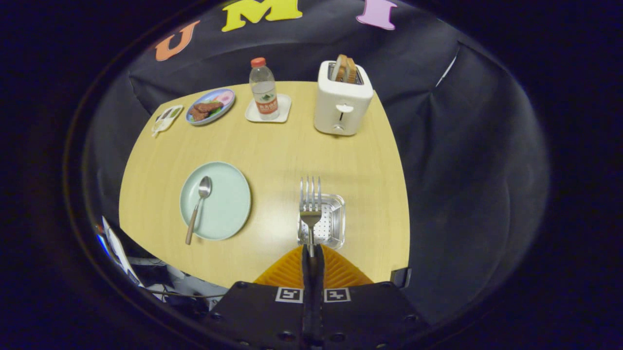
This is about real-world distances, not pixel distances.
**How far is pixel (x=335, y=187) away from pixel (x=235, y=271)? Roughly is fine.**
about 34 cm

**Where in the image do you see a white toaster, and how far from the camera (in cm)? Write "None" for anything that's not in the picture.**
(x=340, y=104), 30 cm

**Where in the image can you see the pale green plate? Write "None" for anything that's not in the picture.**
(x=229, y=204)

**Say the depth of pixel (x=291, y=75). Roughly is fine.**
about 58 cm

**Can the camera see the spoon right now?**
yes

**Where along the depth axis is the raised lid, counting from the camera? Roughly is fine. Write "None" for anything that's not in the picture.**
None

